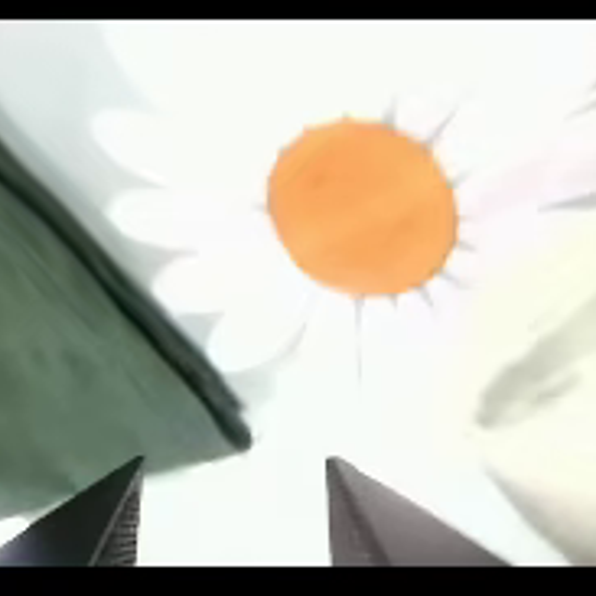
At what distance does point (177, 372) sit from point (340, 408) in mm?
51

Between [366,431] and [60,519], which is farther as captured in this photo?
[366,431]

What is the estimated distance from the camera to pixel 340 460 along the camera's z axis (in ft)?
0.628

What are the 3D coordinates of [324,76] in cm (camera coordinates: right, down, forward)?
(0.5, -4.5, 15.5)

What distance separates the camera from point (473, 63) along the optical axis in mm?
143

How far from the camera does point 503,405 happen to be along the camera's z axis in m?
0.183

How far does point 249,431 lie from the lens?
0.734 feet

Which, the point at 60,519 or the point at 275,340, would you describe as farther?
the point at 275,340

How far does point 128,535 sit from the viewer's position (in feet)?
0.554

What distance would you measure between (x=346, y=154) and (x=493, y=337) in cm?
5.3

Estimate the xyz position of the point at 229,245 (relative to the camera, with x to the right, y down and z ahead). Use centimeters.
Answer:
(-1.7, -1.3, 18.8)

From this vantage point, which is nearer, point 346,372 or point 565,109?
point 565,109

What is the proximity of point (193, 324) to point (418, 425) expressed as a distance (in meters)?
0.067

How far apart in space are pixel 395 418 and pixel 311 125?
0.265 feet

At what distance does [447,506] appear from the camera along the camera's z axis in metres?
0.209

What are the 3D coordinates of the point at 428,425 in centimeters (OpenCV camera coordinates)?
(3.3, 3.3, 19.5)

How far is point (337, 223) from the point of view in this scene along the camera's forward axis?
0.569 ft

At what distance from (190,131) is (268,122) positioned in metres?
0.020

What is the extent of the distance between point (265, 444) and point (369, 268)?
74 mm

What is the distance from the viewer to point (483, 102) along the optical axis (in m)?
0.147

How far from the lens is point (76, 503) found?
15.4cm
